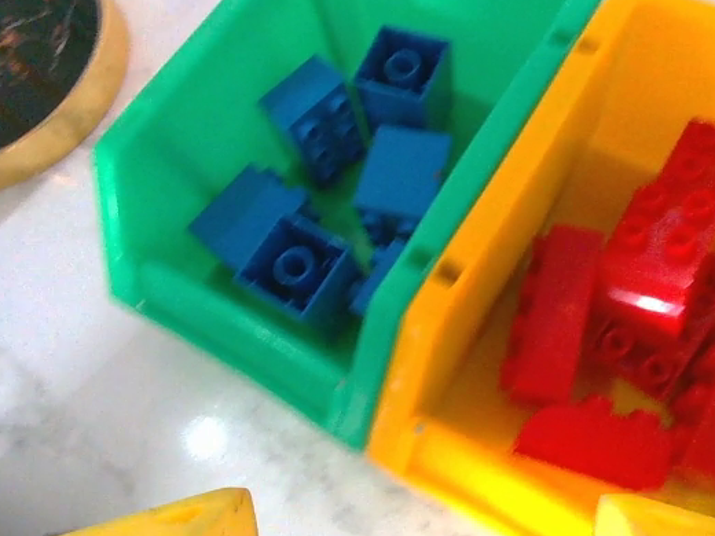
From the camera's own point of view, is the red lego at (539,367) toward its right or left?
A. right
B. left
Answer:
A
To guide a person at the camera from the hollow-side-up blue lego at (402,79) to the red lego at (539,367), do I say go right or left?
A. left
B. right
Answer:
B
